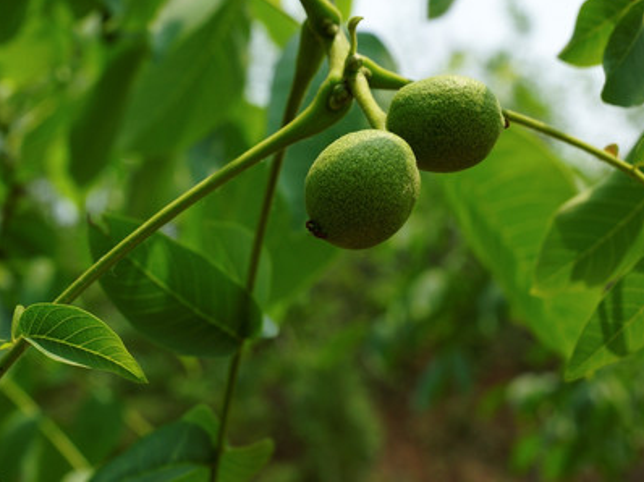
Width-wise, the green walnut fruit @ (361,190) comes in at 4.3 cm.
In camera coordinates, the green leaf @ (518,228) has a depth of 61.9 cm.
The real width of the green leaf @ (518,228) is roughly 5.9 cm.
